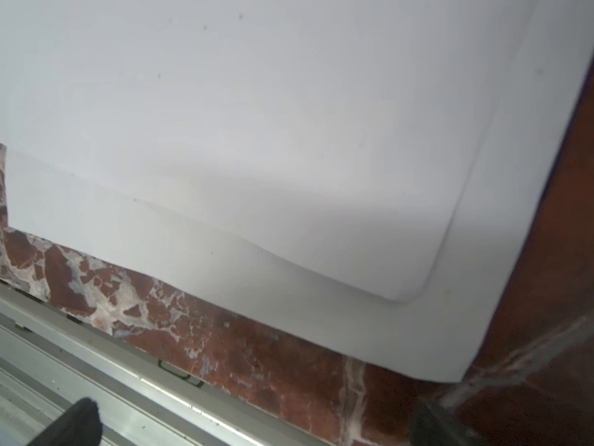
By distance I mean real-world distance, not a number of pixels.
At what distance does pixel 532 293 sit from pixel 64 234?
187 mm

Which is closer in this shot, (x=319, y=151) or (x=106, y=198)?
(x=319, y=151)

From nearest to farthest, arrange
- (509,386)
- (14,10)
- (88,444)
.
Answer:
(88,444)
(509,386)
(14,10)

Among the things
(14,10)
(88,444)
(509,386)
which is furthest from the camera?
(14,10)

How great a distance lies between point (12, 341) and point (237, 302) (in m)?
0.156

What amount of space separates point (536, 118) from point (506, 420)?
8.4cm

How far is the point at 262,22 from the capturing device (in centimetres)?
10.4

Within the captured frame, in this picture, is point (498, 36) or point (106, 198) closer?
point (498, 36)

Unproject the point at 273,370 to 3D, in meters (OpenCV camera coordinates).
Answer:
(-0.010, 0.055, 0.125)

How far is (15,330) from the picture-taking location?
6.52 inches

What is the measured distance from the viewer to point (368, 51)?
99 millimetres

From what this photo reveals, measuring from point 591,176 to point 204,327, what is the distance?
0.131 metres

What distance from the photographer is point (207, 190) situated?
118mm

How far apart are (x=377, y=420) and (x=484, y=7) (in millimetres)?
123

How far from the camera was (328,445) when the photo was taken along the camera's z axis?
12.5cm

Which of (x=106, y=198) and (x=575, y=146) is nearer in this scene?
(x=575, y=146)

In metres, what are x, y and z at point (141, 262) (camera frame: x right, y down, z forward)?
(-0.070, 0.017, 0.133)

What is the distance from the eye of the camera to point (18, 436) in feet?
0.550

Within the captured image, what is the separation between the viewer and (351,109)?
10.2 cm

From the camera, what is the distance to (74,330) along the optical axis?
0.153 meters

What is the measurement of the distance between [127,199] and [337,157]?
90mm

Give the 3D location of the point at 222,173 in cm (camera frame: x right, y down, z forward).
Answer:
(-2.8, -1.7, 11.6)

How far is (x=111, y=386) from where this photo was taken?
15.0 centimetres
